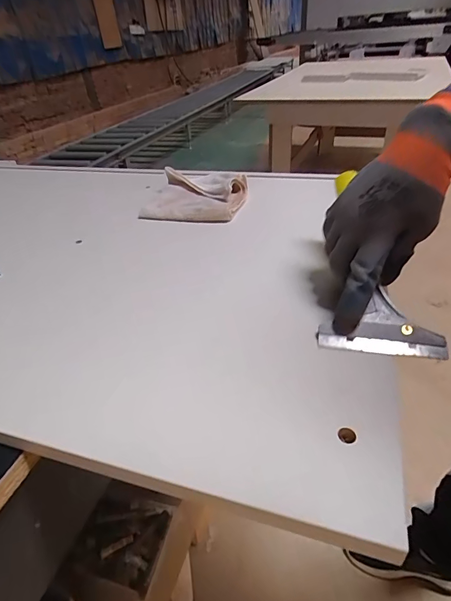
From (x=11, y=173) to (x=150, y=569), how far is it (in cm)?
84.0

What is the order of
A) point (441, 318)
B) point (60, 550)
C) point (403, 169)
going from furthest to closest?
point (441, 318) → point (60, 550) → point (403, 169)

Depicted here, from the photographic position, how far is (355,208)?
32.1cm

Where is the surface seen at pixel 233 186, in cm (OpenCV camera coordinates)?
(1.2, -17.9, 57.1)

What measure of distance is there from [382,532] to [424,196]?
23.6 cm

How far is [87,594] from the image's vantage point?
21.90 inches

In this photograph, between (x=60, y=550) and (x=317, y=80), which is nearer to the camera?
(x=60, y=550)

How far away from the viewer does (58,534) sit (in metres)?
0.351

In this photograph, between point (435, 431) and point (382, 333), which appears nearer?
point (382, 333)

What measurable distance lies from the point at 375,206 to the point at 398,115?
1833mm

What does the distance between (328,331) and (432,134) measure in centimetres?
18.0

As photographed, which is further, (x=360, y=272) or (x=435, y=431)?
(x=435, y=431)

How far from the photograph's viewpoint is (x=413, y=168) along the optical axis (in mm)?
297

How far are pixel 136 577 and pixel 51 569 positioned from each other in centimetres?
29.3

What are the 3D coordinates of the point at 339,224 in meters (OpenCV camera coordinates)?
(0.104, -0.070, 0.338)

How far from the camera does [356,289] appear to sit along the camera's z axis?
0.309m

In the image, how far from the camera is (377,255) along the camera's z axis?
30.6cm

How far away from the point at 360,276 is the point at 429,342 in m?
0.075

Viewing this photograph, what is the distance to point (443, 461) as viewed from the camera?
1.261 meters

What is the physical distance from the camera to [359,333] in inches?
12.47

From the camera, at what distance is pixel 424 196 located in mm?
294

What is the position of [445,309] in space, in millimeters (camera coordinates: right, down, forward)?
(957, 36, 1637)

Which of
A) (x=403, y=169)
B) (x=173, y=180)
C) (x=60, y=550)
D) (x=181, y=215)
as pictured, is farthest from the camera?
(x=173, y=180)
